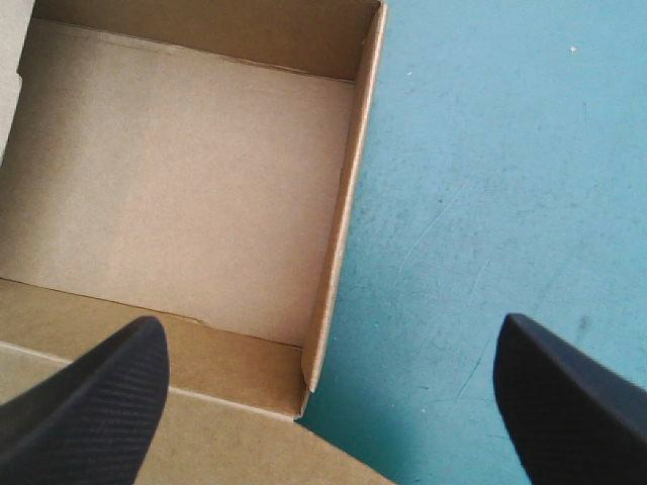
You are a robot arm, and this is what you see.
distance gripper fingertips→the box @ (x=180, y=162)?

9.7in

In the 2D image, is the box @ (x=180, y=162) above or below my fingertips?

above

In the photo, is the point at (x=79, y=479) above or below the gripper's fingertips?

below

